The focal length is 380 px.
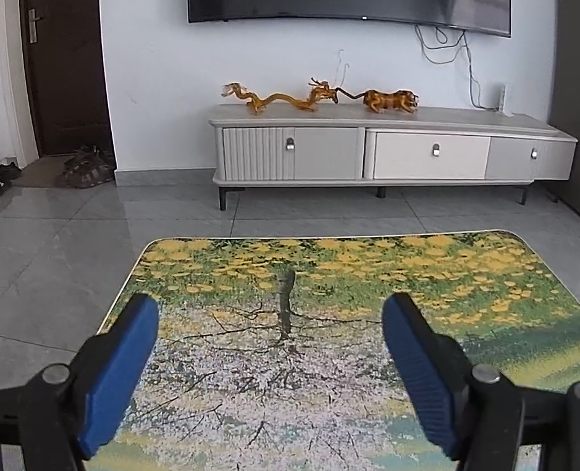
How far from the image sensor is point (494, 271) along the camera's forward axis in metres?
0.475

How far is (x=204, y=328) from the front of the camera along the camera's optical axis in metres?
0.399

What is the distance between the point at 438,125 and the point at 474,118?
10.90 inches

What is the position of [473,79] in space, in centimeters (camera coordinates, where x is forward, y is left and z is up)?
(165.3, -94.8, 76.4)

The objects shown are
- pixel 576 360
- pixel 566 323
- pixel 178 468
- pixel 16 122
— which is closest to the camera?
pixel 178 468

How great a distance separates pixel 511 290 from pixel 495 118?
1.536 metres

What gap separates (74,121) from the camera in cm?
226.5

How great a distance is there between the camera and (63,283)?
117.0cm

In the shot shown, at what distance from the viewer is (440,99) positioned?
170.8cm

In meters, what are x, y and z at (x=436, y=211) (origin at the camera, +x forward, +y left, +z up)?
(1.640, -0.668, 0.099)

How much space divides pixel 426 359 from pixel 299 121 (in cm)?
145.7

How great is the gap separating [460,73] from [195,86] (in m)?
1.312

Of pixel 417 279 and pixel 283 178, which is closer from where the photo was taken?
pixel 417 279

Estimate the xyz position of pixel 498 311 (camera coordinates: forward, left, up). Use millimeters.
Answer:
(405, -252, -97)

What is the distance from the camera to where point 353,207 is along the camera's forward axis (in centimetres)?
166.5

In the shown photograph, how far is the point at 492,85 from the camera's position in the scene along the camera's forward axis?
166.6 centimetres

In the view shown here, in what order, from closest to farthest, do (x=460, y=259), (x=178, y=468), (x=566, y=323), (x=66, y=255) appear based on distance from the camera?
1. (x=178, y=468)
2. (x=566, y=323)
3. (x=460, y=259)
4. (x=66, y=255)

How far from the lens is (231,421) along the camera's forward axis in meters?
0.297

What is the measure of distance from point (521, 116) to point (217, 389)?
80.69 inches

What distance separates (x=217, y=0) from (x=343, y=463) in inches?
65.85

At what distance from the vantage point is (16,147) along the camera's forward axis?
7.077 ft

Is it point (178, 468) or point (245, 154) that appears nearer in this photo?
point (178, 468)
